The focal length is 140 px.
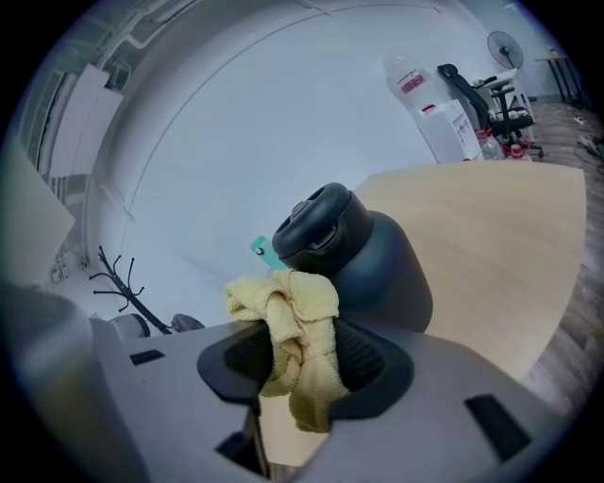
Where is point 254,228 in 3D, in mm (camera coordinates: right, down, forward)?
(-376, -110, 1060)

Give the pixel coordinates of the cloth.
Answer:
[293, 329]

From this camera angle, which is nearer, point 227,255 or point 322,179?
point 322,179

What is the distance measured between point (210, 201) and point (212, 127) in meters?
0.580

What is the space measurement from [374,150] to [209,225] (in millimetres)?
1389

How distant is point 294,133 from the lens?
85.3 centimetres

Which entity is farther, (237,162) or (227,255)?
(227,255)

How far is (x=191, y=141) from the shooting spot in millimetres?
835

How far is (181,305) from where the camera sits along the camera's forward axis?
4.317 ft

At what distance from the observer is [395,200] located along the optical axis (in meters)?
0.466

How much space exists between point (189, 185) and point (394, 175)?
1.427 metres

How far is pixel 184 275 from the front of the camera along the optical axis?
1194mm

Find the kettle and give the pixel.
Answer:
(354,258)

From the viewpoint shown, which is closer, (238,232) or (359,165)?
(359,165)

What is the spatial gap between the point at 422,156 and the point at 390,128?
14.00 inches

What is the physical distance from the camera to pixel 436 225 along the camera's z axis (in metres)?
0.258

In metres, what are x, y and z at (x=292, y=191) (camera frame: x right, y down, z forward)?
(-0.083, -0.368, 0.978)

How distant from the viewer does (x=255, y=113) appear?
797 millimetres

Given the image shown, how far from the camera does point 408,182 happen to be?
0.479 metres
